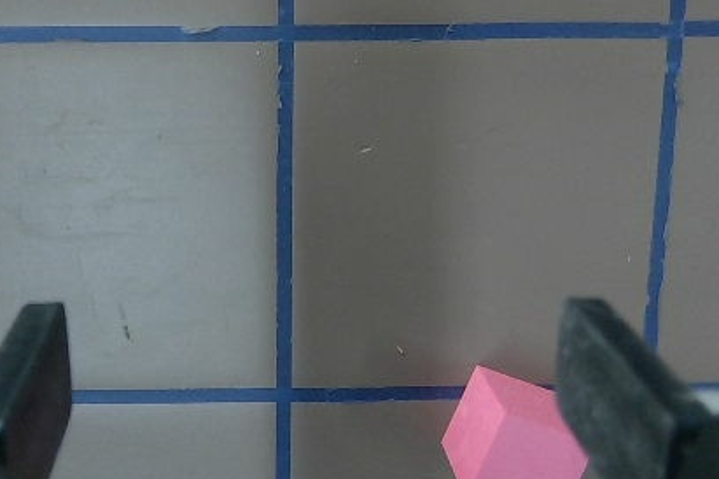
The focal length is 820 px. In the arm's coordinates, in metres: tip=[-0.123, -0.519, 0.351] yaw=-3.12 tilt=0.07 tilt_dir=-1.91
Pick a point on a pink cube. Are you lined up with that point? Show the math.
Pink cube: pixel (516, 458)
Going straight down, the gripper lands at: (271, 105)
Error right in the image: about 0.139 m
Error up in the image: about -0.201 m
Image right, in the arm's axes = (cos(yaw), sin(yaw)) = (cos(-3.12), sin(-3.12)) = (-1.000, -0.022)
Image up, in the arm's axes = (-sin(yaw), cos(yaw)) = (0.022, -1.000)
Move = error right * image right + error up * image up = 0.139 * (-1.000, -0.022) + (-0.201) * (0.022, -1.000) = (-0.143, 0.198) m
New position = tip + move = (-0.123, -0.519) + (-0.143, 0.198) = (-0.266, -0.321) m
Length of the move = sqrt((-0.143)^2 + 0.198^2) = 0.244 m
Lined up (within 0.02 m)? 0.244 >= 0.02, so no
